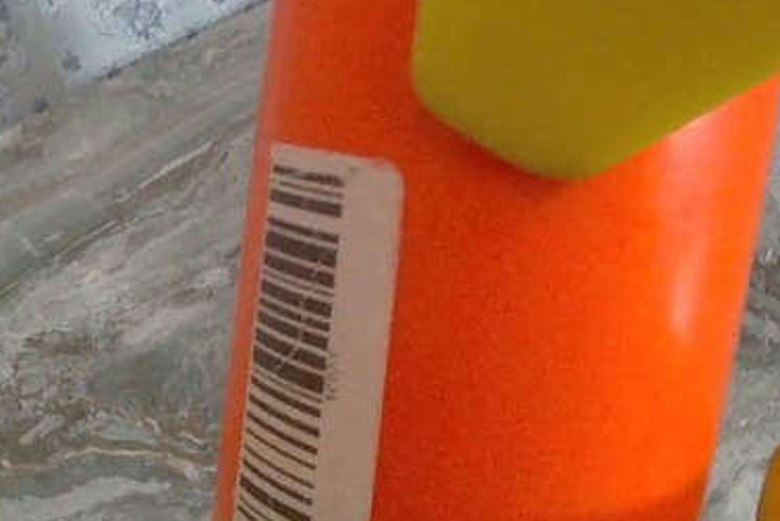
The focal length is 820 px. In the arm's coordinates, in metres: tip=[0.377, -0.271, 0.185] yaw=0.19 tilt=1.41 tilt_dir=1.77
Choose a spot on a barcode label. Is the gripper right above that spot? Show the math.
Barcode label: at (320, 331)
Where the gripper would land: (372, 492)
Offset right in the image: about -0.003 m
Offset up in the image: about -0.005 m (measured parallel to the ground, though from here the point appears above the landing spot)
Image right, in the arm's axes = (cos(yaw), sin(yaw)) = (cos(0.19), sin(0.19)) = (0.982, 0.189)
Image up, in the arm's axes = (-sin(yaw), cos(yaw)) = (-0.189, 0.982)
Move = offset right * image right + offset up * image up = -0.003 * (0.982, 0.189) + (-0.005) * (-0.189, 0.982) = (-0.002, -0.005) m
Target = tip + move = (0.377, -0.271) + (-0.002, -0.005) = (0.375, -0.276) m
Length of the move = sqrt((-0.002)^2 + (-0.005)^2) = 0.005 m
Lined up (within 0.02 m)? 0.005 < 0.02, so yes
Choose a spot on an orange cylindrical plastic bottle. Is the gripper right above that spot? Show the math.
Orange cylindrical plastic bottle: at (471, 515)
Where the gripper would land: (372, 492)
Offset right in the image: about 0.009 m
Offset up in the image: about -0.016 m
Image right, in the arm's axes = (cos(yaw), sin(yaw)) = (cos(0.19), sin(0.19)) = (0.982, 0.189)
Image up, in the arm's axes = (-sin(yaw), cos(yaw)) = (-0.189, 0.982)
Move = offset right * image right + offset up * image up = 0.009 * (0.982, 0.189) + (-0.016) * (-0.189, 0.982) = (0.012, -0.014) m
Target = tip + move = (0.377, -0.271) + (0.012, -0.014) = (0.389, -0.285) m
Length of the move = sqrt(0.012^2 + (-0.014)^2) = 0.018 m
Lined up (within 0.02 m)? 0.018 < 0.02, so yes
